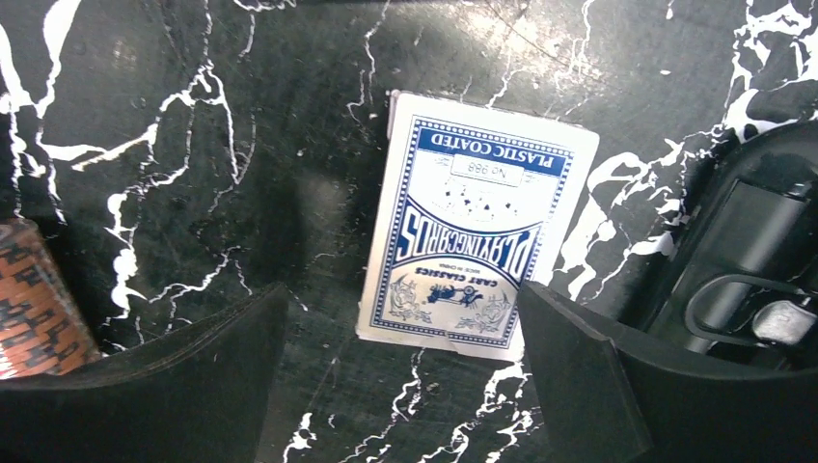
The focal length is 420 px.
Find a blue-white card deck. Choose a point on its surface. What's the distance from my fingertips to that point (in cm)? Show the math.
Where the fingertips would meet: pixel (404, 289), depth ≈ 14.9 cm
Blue-white card deck: pixel (486, 166), depth ≈ 13.2 cm
Ahead = object depth - fingertip depth = 13.2 - 14.9 = -1.7 cm
Right of the fingertips ≈ 2.6 cm
Down from the fingertips ≈ -4.1 cm
Total distance = √(ahead² + right² + down²) = √((-1.7)² + 2.6² + (-4.1)²) = 5.1 cm
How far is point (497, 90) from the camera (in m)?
0.142
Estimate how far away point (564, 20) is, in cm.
13.4
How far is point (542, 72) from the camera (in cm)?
14.0
